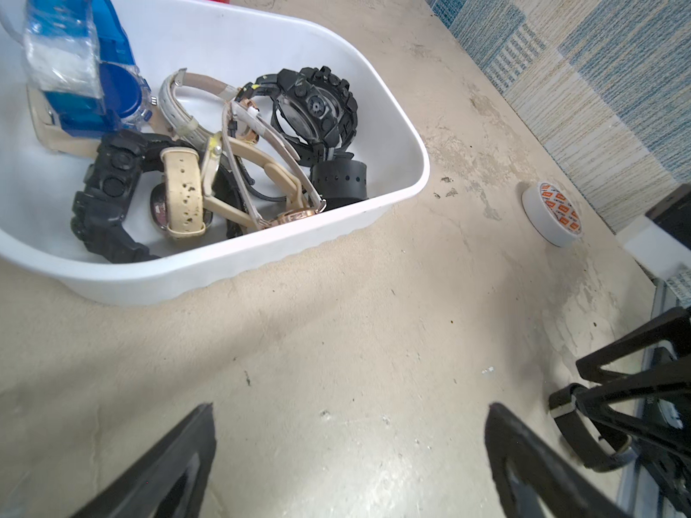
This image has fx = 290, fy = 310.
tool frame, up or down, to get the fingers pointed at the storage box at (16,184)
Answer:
Up.
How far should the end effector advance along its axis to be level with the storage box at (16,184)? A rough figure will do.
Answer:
~7 centimeters.
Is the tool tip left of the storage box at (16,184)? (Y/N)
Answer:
N.
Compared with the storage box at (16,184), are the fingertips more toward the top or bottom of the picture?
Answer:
Bottom.
